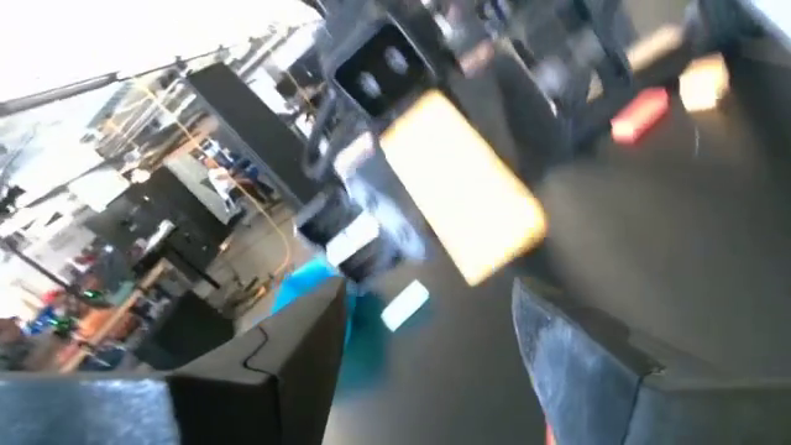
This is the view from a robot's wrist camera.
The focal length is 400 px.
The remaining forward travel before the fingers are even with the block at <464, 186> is one inch.
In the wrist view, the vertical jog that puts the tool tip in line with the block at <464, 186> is one inch up.
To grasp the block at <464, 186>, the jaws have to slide right.
